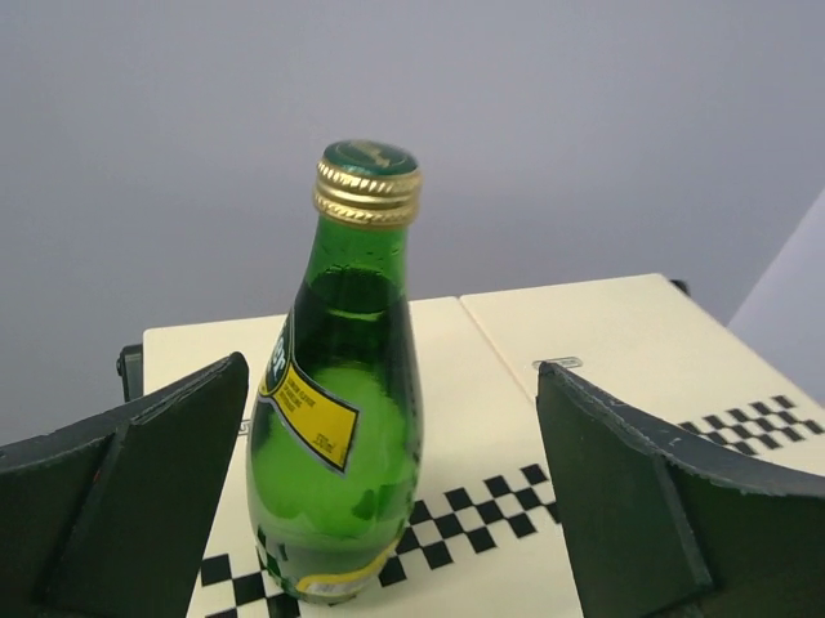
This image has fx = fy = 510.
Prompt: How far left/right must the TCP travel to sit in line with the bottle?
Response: 2 cm left, more or less.

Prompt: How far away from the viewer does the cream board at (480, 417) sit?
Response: Looks like 31 cm.

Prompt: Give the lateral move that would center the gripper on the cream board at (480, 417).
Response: 5 cm right to line up with the cream board at (480, 417).

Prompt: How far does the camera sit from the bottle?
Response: Approximately 16 cm.

